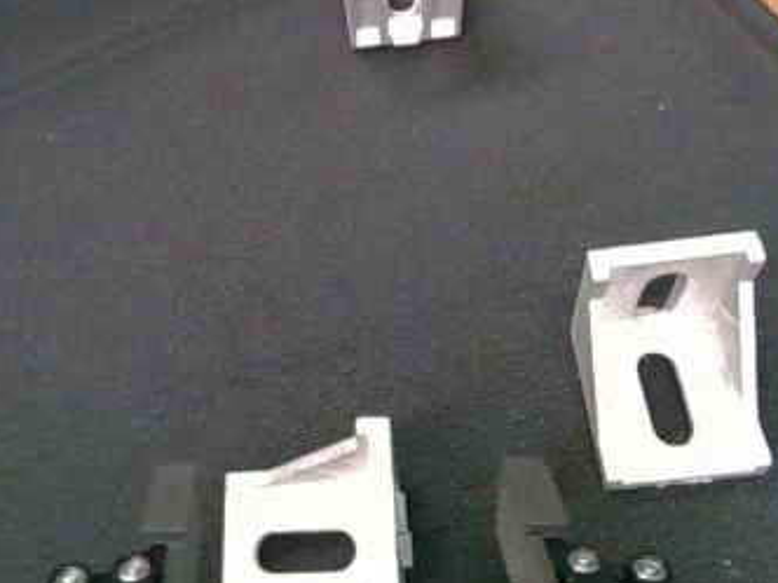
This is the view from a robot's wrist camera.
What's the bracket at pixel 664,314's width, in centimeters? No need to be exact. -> about 4 cm
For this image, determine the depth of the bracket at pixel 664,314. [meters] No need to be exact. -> about 0.21 m
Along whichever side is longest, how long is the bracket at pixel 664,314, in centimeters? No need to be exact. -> about 5 cm
